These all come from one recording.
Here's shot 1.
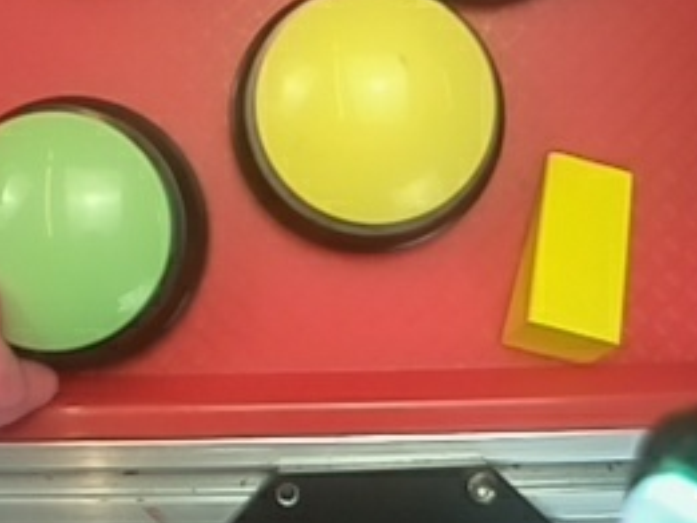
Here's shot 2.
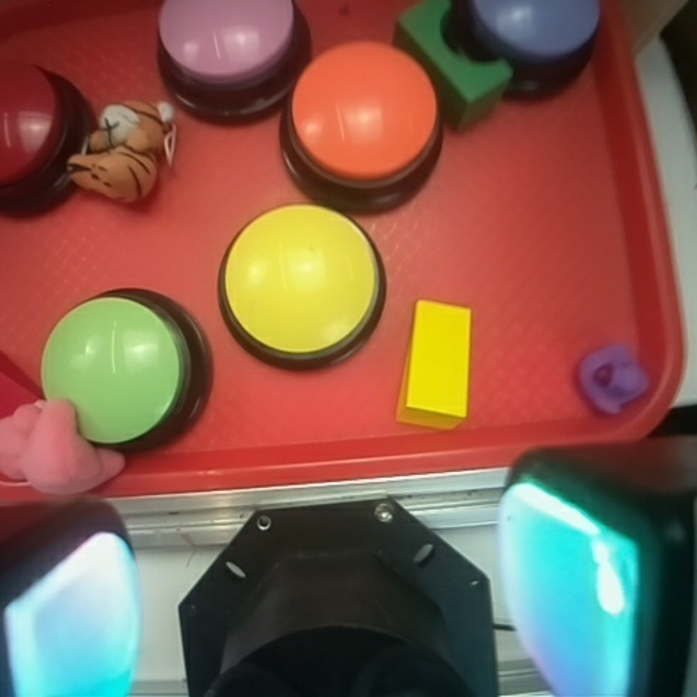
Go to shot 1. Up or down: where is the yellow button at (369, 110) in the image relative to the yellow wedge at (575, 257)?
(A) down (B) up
(B)
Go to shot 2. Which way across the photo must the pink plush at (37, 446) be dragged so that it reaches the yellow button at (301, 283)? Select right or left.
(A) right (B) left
(A)
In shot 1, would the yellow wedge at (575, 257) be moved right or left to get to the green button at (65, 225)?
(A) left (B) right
(A)
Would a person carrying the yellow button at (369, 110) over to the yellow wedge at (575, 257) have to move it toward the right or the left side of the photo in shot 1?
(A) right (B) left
(A)
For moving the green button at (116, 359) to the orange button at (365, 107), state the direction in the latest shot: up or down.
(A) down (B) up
(B)
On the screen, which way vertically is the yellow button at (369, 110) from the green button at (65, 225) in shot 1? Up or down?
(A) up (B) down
(A)
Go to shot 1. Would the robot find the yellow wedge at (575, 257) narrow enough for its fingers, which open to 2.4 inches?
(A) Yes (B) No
(A)
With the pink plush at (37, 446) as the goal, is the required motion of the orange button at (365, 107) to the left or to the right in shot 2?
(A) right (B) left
(B)
